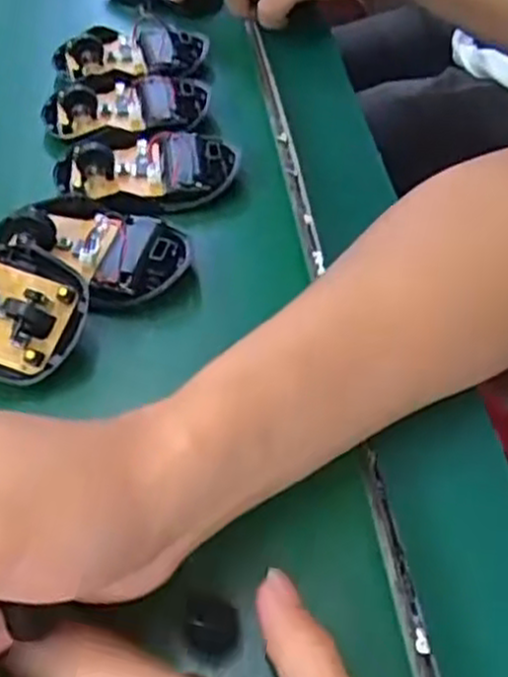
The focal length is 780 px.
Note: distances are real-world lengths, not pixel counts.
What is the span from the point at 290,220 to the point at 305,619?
225 mm

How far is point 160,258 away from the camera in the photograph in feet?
1.196

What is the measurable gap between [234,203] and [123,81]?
0.383ft

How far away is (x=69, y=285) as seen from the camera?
340mm

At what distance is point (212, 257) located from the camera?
0.388 m

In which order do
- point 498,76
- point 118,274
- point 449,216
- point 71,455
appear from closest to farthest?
point 71,455
point 449,216
point 118,274
point 498,76

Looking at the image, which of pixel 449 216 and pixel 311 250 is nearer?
pixel 449 216

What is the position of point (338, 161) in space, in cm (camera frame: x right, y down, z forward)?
(5.0, -10.4, 44.9)

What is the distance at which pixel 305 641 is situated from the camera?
0.246 m

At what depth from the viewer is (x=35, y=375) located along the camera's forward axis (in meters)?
0.329

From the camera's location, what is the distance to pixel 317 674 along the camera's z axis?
23.7cm

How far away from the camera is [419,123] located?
775 mm

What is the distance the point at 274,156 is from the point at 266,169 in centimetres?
1.4

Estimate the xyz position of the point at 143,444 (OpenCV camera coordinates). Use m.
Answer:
(-0.033, 0.031, 0.238)

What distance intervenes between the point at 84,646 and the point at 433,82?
665 millimetres

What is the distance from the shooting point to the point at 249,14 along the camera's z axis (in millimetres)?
513

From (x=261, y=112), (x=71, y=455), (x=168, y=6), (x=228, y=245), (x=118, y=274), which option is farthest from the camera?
(x=168, y=6)

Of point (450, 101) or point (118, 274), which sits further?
point (450, 101)

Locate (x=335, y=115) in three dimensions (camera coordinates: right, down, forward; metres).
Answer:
(0.050, -0.135, 0.461)

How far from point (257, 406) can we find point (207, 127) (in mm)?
246

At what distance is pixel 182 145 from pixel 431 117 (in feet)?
1.410

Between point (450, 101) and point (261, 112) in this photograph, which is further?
point (450, 101)

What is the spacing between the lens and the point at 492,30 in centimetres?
49.9
